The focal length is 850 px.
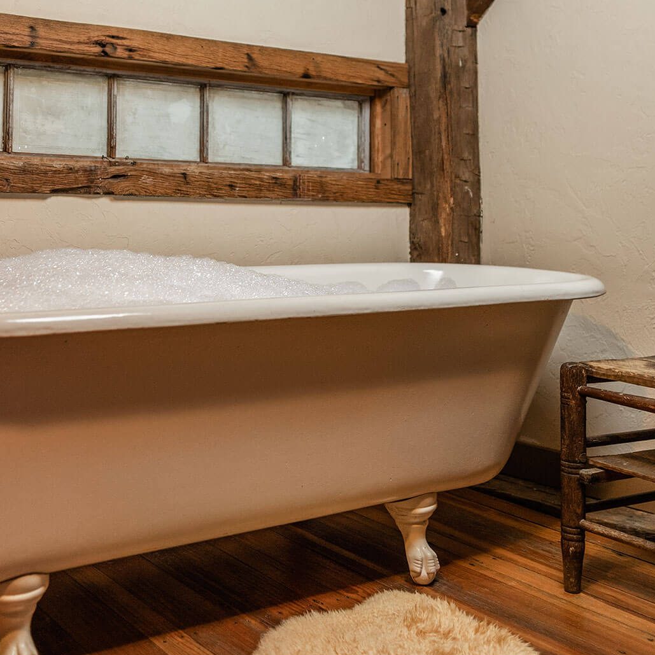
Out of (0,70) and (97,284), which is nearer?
(97,284)

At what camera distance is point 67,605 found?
1.79 m

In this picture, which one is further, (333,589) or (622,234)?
(622,234)

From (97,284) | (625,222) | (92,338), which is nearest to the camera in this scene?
(92,338)

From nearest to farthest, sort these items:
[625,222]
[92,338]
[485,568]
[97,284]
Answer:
[92,338] < [97,284] < [485,568] < [625,222]

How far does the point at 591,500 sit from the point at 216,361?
1.43 meters

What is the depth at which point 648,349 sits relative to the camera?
2.30 meters

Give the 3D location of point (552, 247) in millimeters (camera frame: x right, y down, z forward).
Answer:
(688, -245, 2600)

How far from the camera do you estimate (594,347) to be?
2.48m

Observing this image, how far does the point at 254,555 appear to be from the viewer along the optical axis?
82.6 inches

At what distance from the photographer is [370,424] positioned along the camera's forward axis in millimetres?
1721

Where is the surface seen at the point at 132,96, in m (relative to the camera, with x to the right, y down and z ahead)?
(-0.56, -0.67, 2.50)

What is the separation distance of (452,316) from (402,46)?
4.85 feet

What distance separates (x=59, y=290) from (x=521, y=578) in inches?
46.8

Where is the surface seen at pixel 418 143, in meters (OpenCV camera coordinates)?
(0.30, -0.61, 2.86)

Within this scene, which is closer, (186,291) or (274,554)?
(186,291)

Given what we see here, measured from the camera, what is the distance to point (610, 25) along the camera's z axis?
93.8 inches

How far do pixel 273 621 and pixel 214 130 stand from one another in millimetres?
1536

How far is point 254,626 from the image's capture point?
1693mm

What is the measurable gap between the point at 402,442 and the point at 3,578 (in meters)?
0.81

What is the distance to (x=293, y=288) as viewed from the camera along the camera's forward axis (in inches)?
80.4

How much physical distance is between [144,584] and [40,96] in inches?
52.8

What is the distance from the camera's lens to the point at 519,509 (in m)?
2.46
